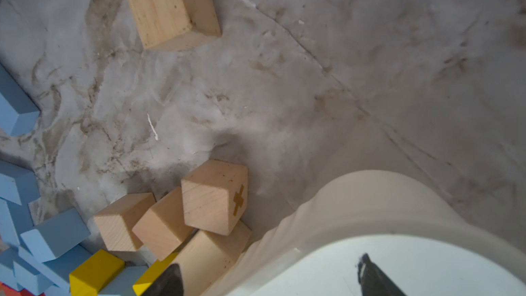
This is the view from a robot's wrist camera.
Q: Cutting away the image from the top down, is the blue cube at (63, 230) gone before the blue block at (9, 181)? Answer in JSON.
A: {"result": "no"}
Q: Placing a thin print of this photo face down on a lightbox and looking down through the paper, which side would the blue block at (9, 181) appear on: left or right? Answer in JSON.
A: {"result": "right"}
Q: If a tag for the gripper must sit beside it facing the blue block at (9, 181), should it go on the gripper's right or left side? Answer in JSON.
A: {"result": "left"}
